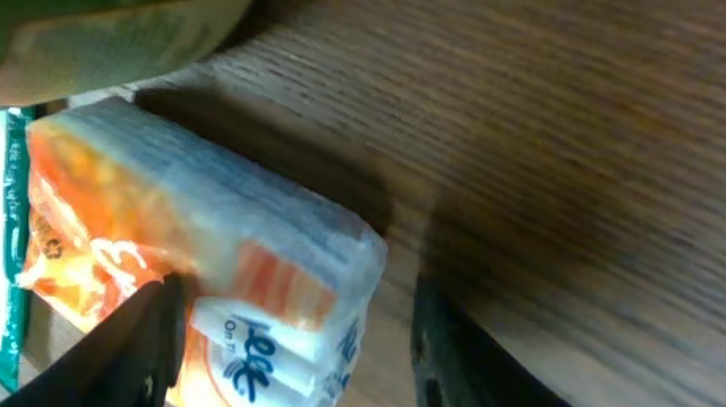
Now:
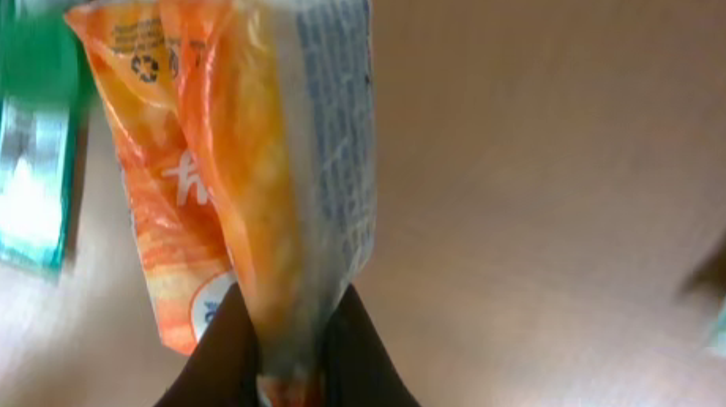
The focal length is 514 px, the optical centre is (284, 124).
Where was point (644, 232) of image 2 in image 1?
out of view
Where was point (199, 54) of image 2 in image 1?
moved
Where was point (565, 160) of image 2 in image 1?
out of view
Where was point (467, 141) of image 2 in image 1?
out of view
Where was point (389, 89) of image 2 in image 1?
out of view
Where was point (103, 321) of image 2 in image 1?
out of view
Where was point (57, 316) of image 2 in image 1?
out of view
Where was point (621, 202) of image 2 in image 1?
out of view
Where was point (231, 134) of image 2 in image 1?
moved
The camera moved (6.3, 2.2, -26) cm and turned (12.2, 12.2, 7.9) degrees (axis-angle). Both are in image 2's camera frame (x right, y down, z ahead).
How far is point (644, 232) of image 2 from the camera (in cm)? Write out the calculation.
Match in image 1: out of view, so can't triangulate
Depth by eye: about 27.7 cm
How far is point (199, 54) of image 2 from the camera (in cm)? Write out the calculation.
Match in image 1: it moved, so can't triangulate
Depth by eye: about 7.4 cm
